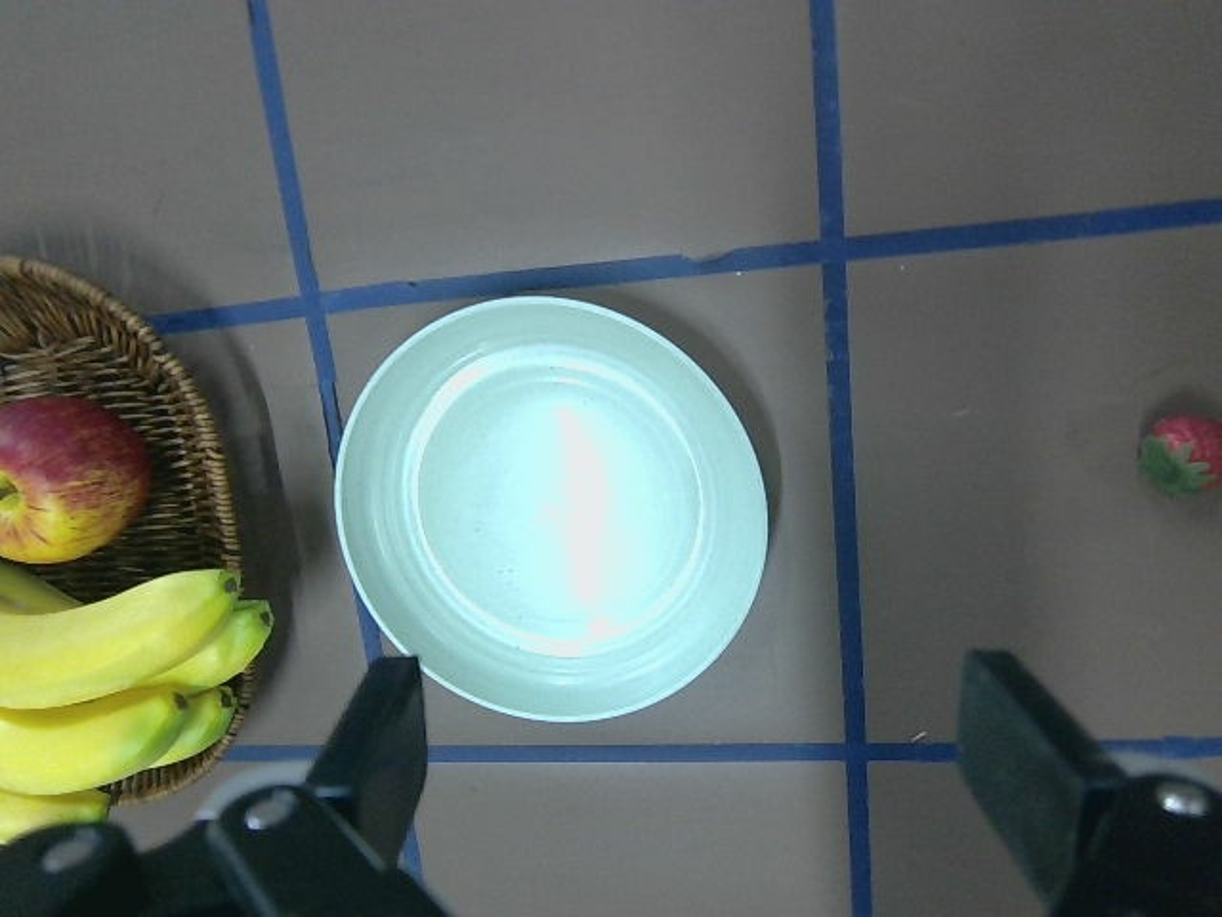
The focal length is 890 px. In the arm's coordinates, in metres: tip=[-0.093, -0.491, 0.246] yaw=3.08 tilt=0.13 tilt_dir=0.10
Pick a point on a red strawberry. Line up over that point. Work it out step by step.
Red strawberry: pixel (1180, 449)
Spot straight below the gripper: (731, 424)
Error right in the picture ~ 0.177 m
Error up in the picture ~ -0.008 m
Picture right, in the arm's axes = (cos(yaw), sin(yaw)) = (cos(3.08), sin(3.08)) = (-0.998, 0.062)
Picture up, in the arm's axes = (-sin(yaw), cos(yaw)) = (-0.062, -0.998)
Move = error right * picture right + error up * picture up = 0.177 * (-0.998, 0.062) + (-0.008) * (-0.062, -0.998) = (-0.176, 0.019) m
New position = tip + move = (-0.093, -0.491) + (-0.176, 0.019) = (-0.269, -0.472) m
Distance to move = sqrt((-0.176)**2 + 0.019**2) = 0.177 m
Lined up to begin with (within 0.02 m)? 0.177 >= 0.02, so no
